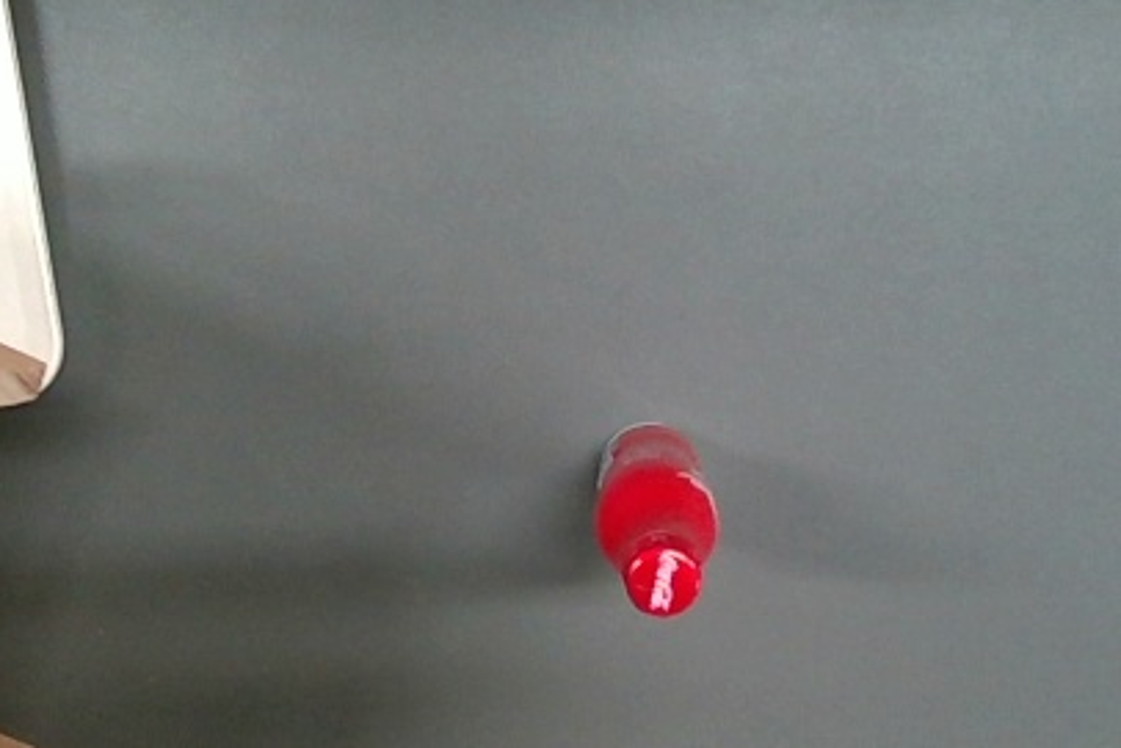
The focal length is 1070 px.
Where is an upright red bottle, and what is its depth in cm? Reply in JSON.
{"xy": [658, 528], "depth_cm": 40.2}
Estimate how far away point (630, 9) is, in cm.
50.7
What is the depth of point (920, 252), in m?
0.531
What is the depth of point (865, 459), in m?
0.559
